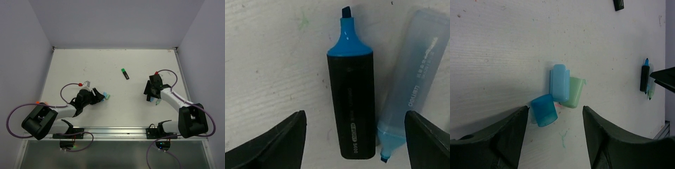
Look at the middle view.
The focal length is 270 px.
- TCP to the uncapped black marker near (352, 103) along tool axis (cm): 0.7
